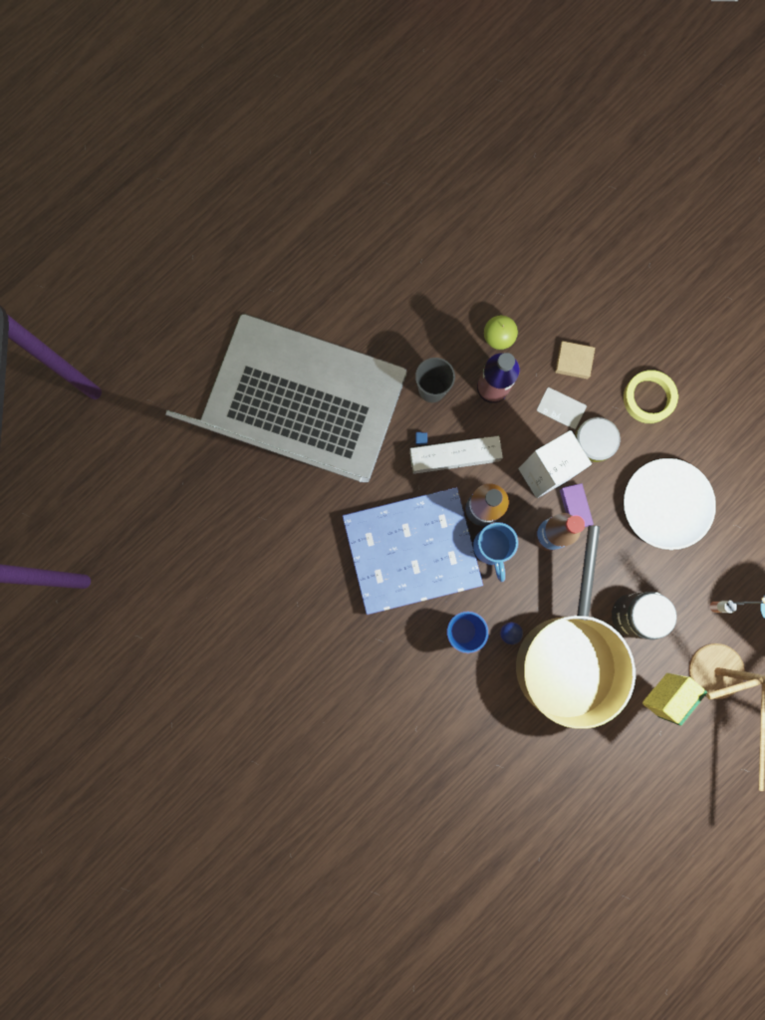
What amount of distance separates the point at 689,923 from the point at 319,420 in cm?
119.1

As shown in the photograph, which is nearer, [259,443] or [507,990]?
[259,443]

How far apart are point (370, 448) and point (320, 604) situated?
0.323 meters

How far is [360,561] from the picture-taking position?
5.306 ft

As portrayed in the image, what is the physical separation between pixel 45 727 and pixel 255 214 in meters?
1.108

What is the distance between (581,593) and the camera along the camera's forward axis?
152.3 cm

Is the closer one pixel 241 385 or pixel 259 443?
pixel 259 443

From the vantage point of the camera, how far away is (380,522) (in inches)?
64.04

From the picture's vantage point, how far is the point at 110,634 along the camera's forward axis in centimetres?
162.6

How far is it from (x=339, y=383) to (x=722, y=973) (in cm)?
133.7

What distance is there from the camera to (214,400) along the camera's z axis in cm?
167.0

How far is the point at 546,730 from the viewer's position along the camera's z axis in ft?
5.276

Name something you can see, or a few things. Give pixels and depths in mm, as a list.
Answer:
- block (576, 502): 1633 mm

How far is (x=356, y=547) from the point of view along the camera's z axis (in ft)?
5.317

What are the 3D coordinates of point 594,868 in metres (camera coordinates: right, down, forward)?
(0.401, 0.678, 1.578)

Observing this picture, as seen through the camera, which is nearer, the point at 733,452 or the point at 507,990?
the point at 507,990

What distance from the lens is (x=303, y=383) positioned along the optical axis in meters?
1.675

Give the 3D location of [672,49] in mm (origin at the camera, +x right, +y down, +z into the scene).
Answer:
(619, -983, 1779)
